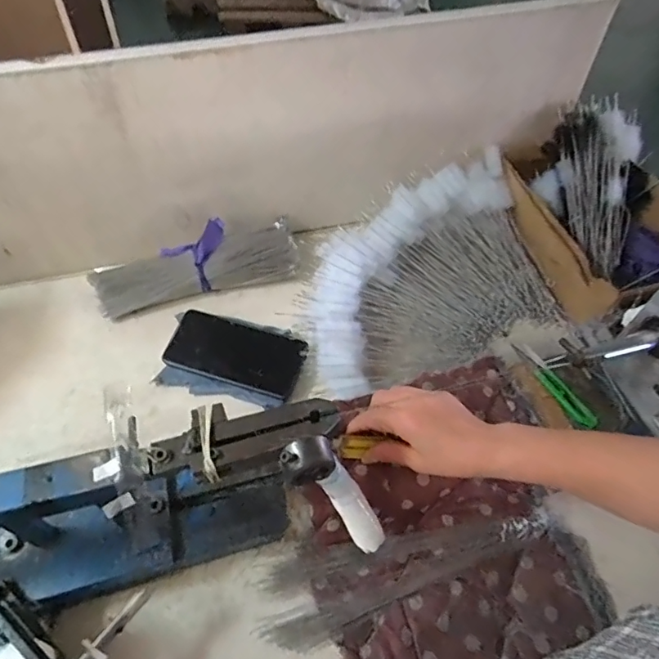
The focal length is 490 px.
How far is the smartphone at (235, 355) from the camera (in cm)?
58.6
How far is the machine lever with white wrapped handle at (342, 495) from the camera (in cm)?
39.3
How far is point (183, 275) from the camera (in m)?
0.605
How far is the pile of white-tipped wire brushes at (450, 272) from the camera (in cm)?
61.8
